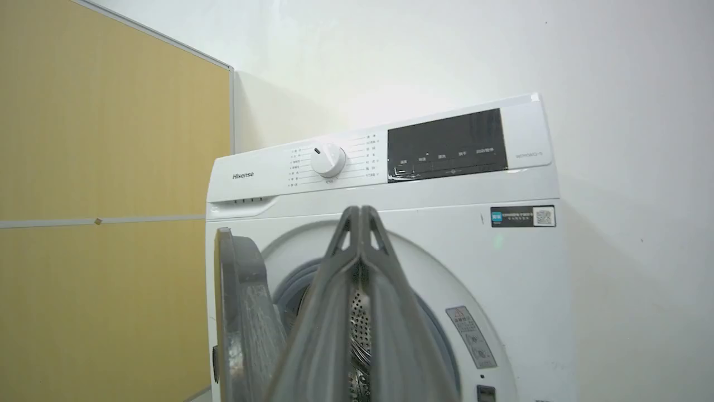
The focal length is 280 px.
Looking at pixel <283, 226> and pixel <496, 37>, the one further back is pixel <496, 37>.
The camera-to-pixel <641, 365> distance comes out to 639 millimetres.
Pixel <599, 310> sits 681 millimetres from the camera.
